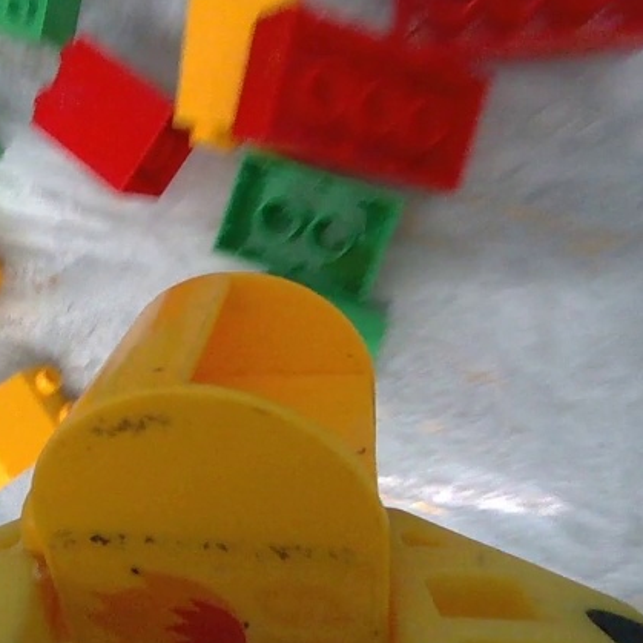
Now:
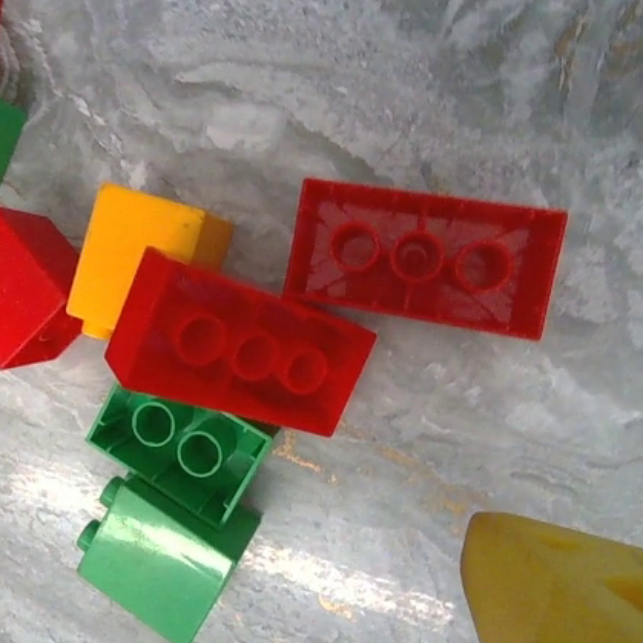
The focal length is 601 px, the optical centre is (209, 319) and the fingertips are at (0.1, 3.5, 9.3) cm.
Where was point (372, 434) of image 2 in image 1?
[493, 195]
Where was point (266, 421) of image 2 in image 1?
[393, 182]
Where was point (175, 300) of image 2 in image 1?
[298, 56]
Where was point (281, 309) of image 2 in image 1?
[396, 58]
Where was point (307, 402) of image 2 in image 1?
[430, 159]
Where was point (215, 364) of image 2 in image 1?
[341, 122]
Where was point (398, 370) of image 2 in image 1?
[510, 126]
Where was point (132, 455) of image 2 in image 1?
[261, 254]
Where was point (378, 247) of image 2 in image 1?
out of view
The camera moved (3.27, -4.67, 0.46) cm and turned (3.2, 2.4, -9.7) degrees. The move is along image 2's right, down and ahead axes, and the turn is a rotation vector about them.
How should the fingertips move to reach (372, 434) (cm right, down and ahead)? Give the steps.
Same point in image 1: (493, 195)
Lens distortion: small
Without the rotation = (493, 195) rotated by (-3.2, -2.4, 9.7) degrees = (474, 277)
Disparity in y = 277 - 434 = -157 px
Pixels from centre = 277 - 319 = -42 px
Depth = (focal length * move down - pixels from centre * move ahead) / disparity = (601 * (-4.67) - (-42) * 0.46) / (-157) = (-2806.67 - (-19.32)) / (-157) = -2787.35 / (-157) = 17.8 cm
Right of the camera = (x - centre x) * depth / focal length = (372 - 209) * 17.8 / 601 = 4.8 cm
Down from the camera = (y - centre y) * depth / focal length = (434 - 319) * 17.8 / 601 = 3.4 cm
Offset = (right, down, depth) - fingertips = (4.8, 3.4, 17.8) - (0.1, 3.5, 9.3) = (4.7, -0.1, 8.5) cm
Between the fingers? no
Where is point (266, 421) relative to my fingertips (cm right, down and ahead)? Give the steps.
Same point in image 1: (393, 182)
Lens distortion: small
Without the rotation = (393, 182) rotated by (-3.2, -2.4, 9.7) degrees = (381, 248)
Disparity in y = 248 - 421 = -173 px
Pixels from centre = 248 - 319 = -71 px
Depth = (focal length * move down - pixels from centre * move ahead) / disparity = (601 * (-4.67) - (-71) * 0.46) / (-173) = (-2806.67 - (-32.66)) / (-173) = -2774.01 / (-173) = 16.0 cm
Right of the camera = (x - centre x) * depth / focal length = (266 - 209) * 16.0 / 601 = 1.5 cm
Down from the camera = (y - centre y) * depth / focal length = (421 - 319) * 16.0 / 601 = 2.7 cm
Offset = (right, down, depth) - fingertips = (1.5, 2.7, 16.0) - (0.1, 3.5, 9.3) = (1.4, -0.8, 6.7) cm
Between the fingers? no
